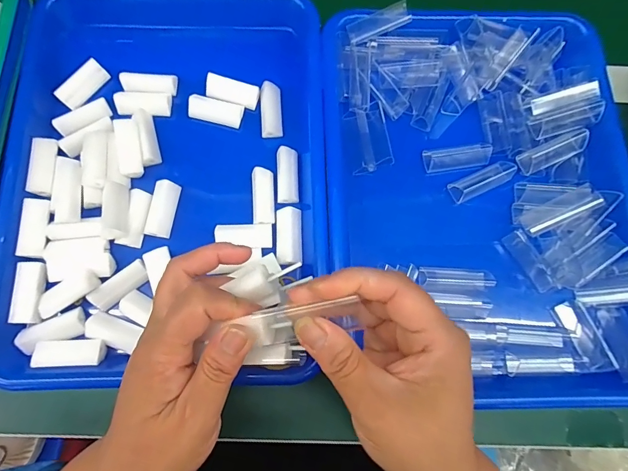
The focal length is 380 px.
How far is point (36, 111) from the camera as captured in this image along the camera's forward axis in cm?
30.3

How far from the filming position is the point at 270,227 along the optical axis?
31.4cm

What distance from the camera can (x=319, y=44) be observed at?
33.2cm

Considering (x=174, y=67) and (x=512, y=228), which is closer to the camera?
(x=512, y=228)

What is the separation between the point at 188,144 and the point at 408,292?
0.793ft

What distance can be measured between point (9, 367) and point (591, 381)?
1.417 ft

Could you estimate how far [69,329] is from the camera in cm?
27.1

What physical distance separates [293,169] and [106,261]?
0.166 m

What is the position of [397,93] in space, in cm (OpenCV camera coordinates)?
(7.4, -12.6, 34.3)

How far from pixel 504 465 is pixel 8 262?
81.2 centimetres

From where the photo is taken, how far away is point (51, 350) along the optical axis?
26.5 centimetres

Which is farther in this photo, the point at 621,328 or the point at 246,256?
the point at 621,328

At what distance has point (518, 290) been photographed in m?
0.323

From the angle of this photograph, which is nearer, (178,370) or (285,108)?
(178,370)

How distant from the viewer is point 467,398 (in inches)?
7.48

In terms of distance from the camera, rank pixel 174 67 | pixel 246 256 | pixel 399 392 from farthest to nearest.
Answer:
pixel 174 67 → pixel 246 256 → pixel 399 392

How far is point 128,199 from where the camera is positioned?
0.298 metres

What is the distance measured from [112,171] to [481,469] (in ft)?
1.037

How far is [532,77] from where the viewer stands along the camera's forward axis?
0.356 meters

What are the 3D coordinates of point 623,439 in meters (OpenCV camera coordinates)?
(0.236, 0.157, 0.308)

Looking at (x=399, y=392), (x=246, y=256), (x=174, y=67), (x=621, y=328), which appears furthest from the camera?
(x=174, y=67)

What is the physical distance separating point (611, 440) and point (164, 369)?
0.339 m

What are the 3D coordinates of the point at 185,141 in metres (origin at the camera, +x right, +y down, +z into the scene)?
(-0.115, -0.084, 0.331)
